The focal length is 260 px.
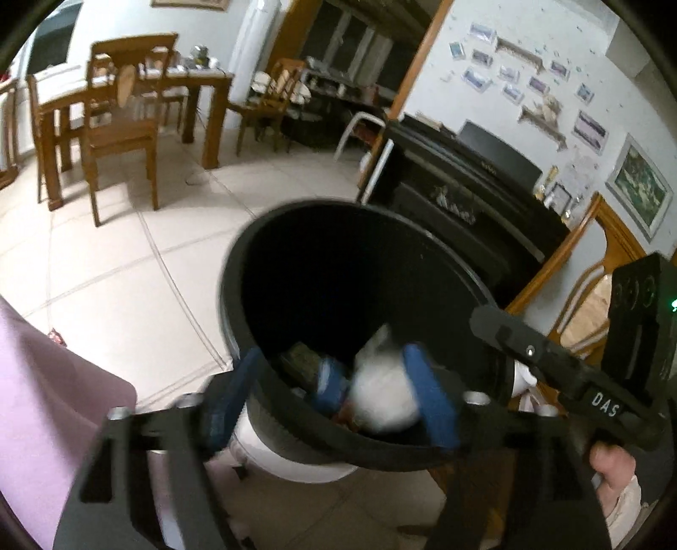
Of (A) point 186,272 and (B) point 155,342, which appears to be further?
(A) point 186,272

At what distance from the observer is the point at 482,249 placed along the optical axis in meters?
1.16

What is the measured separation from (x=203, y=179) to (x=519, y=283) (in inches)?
84.78

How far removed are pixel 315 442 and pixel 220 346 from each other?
86.5cm

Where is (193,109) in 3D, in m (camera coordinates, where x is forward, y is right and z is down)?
(1.769, -1.298, -1.633)

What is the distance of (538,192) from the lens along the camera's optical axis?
1.10m

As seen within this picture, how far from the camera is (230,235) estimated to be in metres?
1.30

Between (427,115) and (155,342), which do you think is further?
(427,115)

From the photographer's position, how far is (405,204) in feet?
4.47

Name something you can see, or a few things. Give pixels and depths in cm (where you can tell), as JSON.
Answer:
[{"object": "black piano", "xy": [466, 199], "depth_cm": 120.1}, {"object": "white fluffy ball", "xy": [385, 402]}, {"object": "wooden chair", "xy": [593, 296]}, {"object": "black trash bin", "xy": [227, 296], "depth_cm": 16.4}, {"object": "blue packet", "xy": [332, 385]}]

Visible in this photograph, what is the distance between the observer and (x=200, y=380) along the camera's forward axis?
74.5 cm

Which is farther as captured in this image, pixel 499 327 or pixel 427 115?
pixel 427 115

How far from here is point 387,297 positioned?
0.35 metres

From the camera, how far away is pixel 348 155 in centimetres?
309.4

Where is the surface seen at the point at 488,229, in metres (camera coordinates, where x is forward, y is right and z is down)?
(1.270, 0.882, -0.314)

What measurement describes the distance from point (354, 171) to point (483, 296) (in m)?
2.71

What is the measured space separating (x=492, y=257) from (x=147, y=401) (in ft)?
5.17

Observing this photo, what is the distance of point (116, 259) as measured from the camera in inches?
35.88
